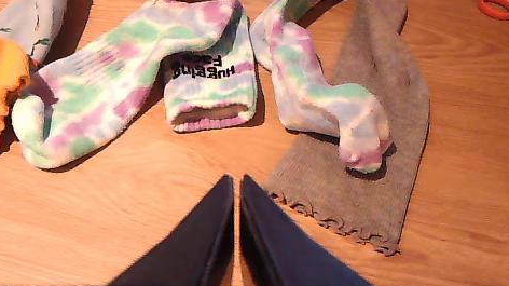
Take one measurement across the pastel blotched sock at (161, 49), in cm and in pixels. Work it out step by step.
Actual span ≈ 19.2 cm
Opposite edges: (21, 140), (237, 1)
Span in pixels = √((237 - 21)² + (140 - 1)²) = 257 px
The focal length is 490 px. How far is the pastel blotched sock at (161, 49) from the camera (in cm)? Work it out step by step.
Distance from the camera = focal length · actual span / span in pixels = 490 · 19.2 / 257 = 36.6 cm
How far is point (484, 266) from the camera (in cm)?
30.3
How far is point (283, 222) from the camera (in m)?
0.102
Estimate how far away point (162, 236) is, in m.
0.309
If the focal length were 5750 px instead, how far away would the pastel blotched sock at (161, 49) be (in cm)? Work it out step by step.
Distance from the camera = focal length · actual span / span in pixels = 5750 · 19.2 / 257 = 429.6 cm
